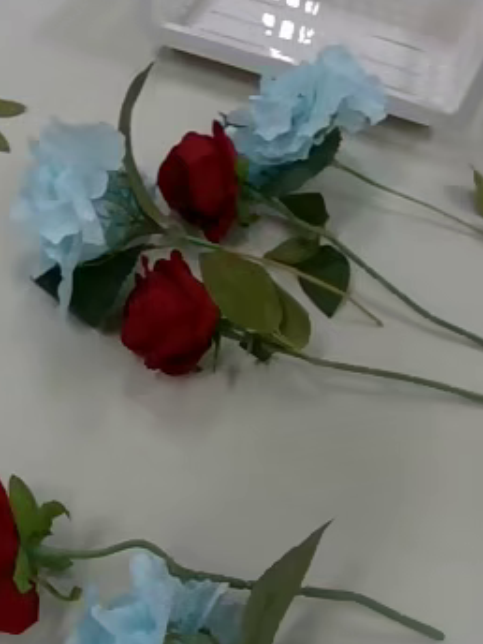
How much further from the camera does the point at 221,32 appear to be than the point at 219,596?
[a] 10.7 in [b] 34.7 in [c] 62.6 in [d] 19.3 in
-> d
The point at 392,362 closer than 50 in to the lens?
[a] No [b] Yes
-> b
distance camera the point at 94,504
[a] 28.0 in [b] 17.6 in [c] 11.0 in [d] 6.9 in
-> b
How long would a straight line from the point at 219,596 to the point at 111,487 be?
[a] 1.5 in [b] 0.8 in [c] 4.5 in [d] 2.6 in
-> c
